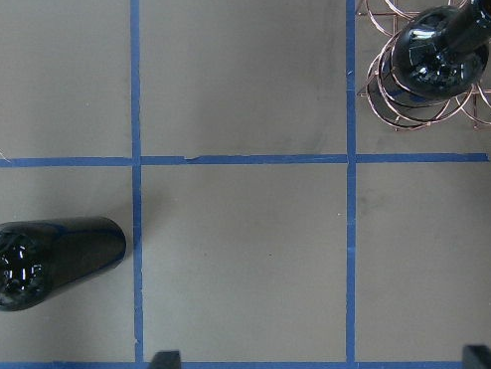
Give the along-axis distance from the fingertip plane to the black wine bottle at (x=18, y=262).
0.192 metres along the approach axis.
The gripper must shift which way to line up with the black wine bottle at (x=18, y=262), left or right?
I'm going with left.
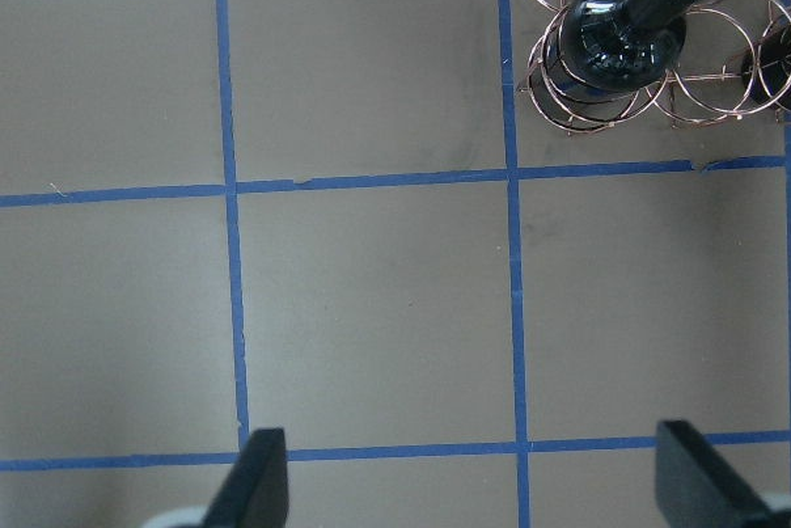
Give the along-axis distance from the fingertip plane to the black wine bottle at (x=624, y=26).
0.188 metres along the approach axis.
The gripper must shift which way to line up with the black wine bottle at (x=624, y=26), left or right?
I'm going with right.
